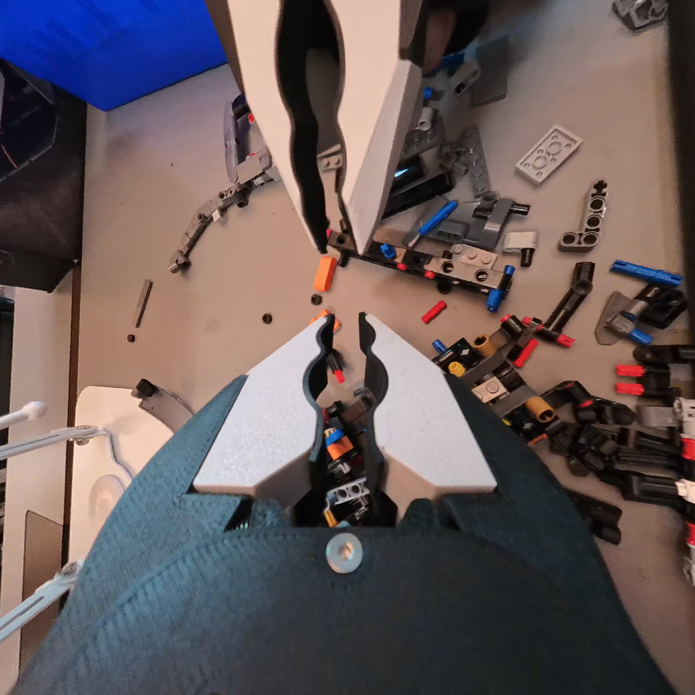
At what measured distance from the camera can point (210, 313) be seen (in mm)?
249

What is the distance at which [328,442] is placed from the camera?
0.540 ft

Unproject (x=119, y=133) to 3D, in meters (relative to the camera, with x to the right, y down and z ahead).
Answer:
(-0.246, -0.231, 0.319)

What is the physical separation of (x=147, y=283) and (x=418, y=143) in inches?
10.36

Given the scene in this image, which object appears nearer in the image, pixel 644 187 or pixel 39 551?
pixel 644 187

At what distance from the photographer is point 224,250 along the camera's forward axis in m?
0.245

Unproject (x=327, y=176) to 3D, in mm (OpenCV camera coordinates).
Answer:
(-14, -119, 205)

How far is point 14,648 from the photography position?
0.372m

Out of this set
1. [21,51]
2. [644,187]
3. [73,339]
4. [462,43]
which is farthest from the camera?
[73,339]

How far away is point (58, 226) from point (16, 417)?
284 millimetres

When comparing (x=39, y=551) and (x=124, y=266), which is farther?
(x=39, y=551)

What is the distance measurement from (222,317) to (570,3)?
27.8cm

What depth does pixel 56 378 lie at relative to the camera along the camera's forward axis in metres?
0.356

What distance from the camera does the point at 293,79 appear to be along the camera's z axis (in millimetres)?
110

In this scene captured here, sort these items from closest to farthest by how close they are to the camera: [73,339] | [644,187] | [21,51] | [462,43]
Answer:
1. [462,43]
2. [644,187]
3. [21,51]
4. [73,339]

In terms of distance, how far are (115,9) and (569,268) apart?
13.68 inches

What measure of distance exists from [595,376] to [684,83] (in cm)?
12.8

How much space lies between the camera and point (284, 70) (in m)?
0.107

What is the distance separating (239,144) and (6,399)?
118.4 centimetres

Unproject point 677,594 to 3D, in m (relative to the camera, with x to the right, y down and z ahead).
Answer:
(0.138, 0.103, 0.123)

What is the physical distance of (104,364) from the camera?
1.028 feet

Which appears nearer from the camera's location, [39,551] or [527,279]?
[527,279]

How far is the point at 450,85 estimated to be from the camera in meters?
0.171
